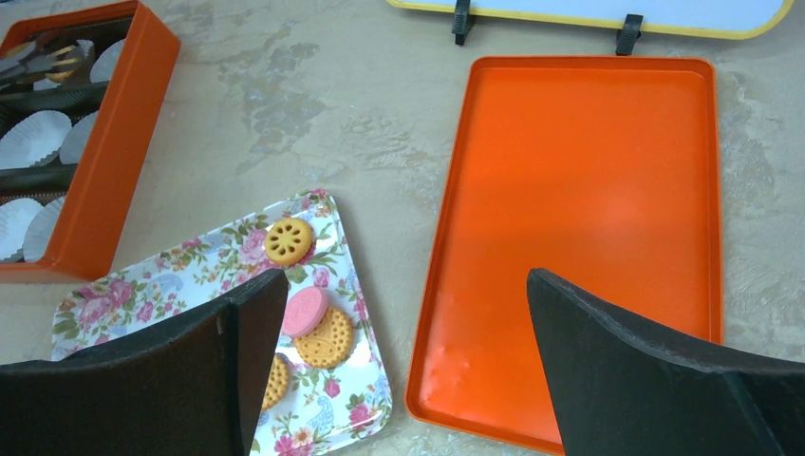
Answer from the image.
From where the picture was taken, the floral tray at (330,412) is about 313 millimeters away.
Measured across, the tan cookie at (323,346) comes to 47 millimeters.
